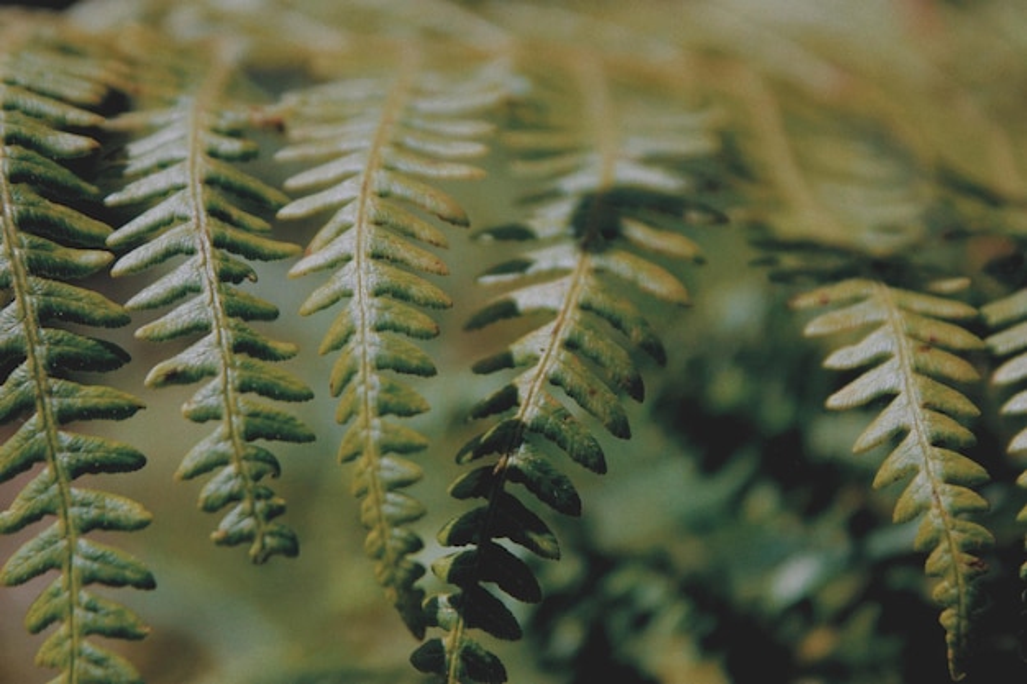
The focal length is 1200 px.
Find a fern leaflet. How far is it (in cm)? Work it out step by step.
Pixel: (383, 273)
Edge pixels: (402, 617), (412, 46)
Apparent size = sqrt((412 - 402)**2 + (617 - 46)**2) = 571 px
Physical size ~ 7.5 cm
Depth = focal length * physical size / apparent size = 1200 * 7.5 / 571 = 15.8 cm
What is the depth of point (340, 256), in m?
0.15
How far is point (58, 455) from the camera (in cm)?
14.1
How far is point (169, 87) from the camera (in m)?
0.19
